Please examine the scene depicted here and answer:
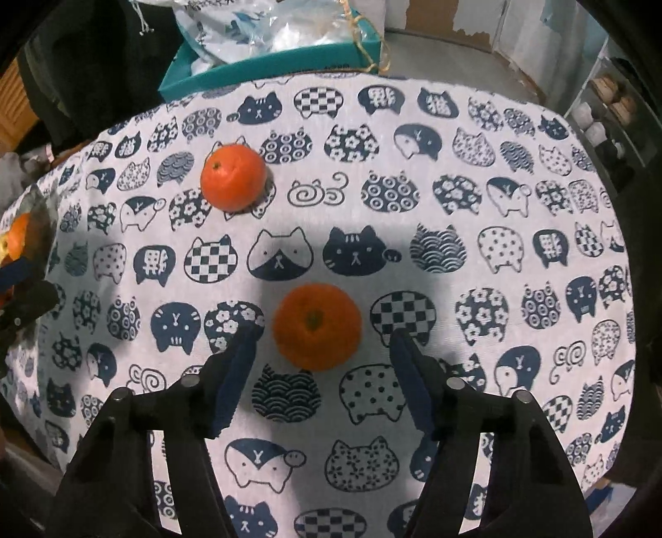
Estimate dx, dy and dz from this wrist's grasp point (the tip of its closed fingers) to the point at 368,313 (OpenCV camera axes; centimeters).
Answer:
(2.7, -0.9, 1.8)

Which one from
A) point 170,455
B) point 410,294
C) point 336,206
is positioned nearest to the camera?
point 170,455

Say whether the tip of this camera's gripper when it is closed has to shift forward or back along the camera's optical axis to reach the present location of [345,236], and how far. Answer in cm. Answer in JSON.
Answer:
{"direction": "forward", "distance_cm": 3.3}

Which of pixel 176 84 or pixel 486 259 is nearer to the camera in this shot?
pixel 486 259

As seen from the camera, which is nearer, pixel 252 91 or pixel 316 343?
pixel 316 343

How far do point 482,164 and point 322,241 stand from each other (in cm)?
14.7

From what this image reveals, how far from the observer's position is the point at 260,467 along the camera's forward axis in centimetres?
11.4

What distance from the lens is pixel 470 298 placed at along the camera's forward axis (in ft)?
0.465

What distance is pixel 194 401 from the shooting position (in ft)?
0.221

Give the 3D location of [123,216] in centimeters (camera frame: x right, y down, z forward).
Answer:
(-17.3, -4.5, 17.2)

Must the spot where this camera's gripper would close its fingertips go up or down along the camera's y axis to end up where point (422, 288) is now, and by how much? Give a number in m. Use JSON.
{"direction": "up", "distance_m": 0.024}

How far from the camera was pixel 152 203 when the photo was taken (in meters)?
0.177

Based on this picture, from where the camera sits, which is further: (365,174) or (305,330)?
(365,174)

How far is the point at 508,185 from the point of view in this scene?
15.9cm

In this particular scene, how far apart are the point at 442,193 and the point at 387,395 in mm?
141

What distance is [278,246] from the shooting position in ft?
0.536

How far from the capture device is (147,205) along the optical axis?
6.94 inches

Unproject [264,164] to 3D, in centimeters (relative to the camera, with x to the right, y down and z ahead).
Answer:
(-3.7, -6.8, 15.6)

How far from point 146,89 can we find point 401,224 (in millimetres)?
664

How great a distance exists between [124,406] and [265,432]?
0.091 meters

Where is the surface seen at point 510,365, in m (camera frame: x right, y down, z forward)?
(0.124, 0.063, 0.122)

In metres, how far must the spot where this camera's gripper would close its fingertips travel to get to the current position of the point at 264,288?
0.051

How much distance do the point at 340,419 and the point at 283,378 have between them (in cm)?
4.1

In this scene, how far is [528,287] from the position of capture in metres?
0.136

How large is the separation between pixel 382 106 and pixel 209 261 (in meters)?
0.180

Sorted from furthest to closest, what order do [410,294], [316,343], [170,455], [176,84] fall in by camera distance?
[176,84]
[410,294]
[316,343]
[170,455]

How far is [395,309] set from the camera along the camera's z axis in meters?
0.146
